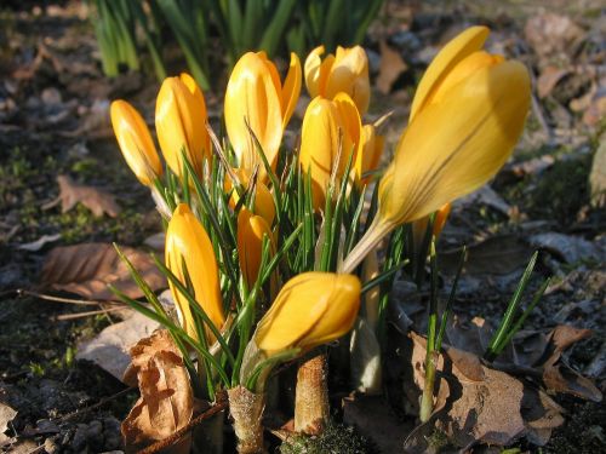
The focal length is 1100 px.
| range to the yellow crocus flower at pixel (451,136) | 0.317 m |
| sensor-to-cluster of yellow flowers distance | 0.373 m |
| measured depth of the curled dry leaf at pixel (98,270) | 0.530 m |
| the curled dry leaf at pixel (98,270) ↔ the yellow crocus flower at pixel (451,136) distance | 0.259 m |
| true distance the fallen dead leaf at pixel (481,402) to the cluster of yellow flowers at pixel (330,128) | 0.112 m |
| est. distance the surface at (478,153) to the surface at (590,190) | 0.311 m |
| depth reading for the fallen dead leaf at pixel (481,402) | 0.392 m |
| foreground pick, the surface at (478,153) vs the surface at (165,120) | The surface at (478,153) |
